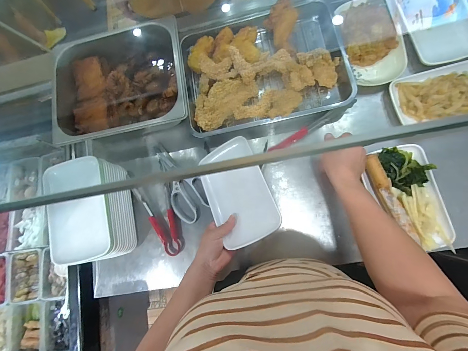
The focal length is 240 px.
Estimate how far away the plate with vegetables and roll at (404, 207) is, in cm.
47.3
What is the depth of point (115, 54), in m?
0.53
